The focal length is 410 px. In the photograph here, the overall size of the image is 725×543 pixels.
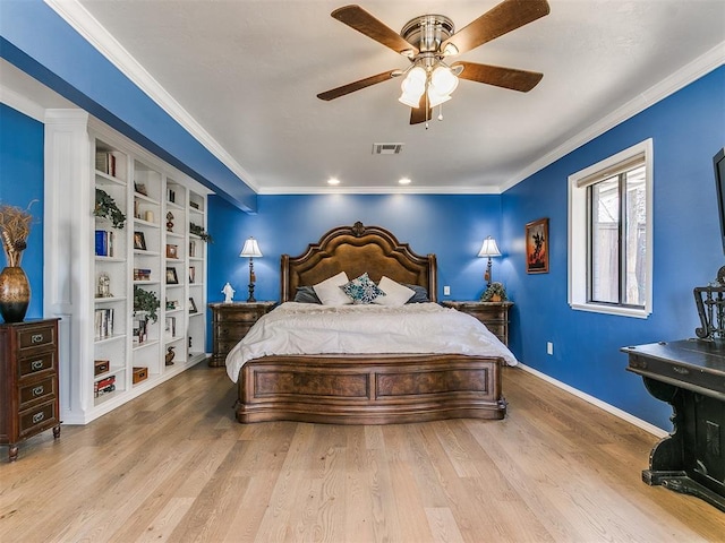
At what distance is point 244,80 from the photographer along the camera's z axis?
275 cm

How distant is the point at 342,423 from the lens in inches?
125

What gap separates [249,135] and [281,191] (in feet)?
6.84

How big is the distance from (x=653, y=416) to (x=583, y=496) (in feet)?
4.14

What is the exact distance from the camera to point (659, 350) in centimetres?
222

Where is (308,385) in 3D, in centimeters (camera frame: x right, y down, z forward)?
(-43, 92, 327)

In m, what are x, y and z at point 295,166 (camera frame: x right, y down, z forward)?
(-0.80, -1.25, 4.83)

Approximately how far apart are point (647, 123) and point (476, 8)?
1.88 metres

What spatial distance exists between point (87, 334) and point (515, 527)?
3.23 m

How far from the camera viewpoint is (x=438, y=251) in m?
5.95

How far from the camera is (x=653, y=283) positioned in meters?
2.94

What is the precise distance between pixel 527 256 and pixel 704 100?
2.67 m

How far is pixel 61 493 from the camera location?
2152 millimetres

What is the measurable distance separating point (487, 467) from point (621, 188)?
9.06ft

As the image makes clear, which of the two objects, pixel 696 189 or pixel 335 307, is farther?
pixel 335 307

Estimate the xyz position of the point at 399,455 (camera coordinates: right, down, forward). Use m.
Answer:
(0.24, 1.19, 2.62)

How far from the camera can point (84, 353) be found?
3174 mm

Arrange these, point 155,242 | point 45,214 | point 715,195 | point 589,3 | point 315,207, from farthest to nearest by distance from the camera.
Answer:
point 315,207
point 155,242
point 45,214
point 715,195
point 589,3

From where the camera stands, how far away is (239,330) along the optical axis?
208 inches

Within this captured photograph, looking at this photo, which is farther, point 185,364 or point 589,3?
point 185,364

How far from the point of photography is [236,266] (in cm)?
585

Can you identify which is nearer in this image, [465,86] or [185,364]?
[465,86]

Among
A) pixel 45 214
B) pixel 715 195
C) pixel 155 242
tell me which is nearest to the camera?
pixel 715 195
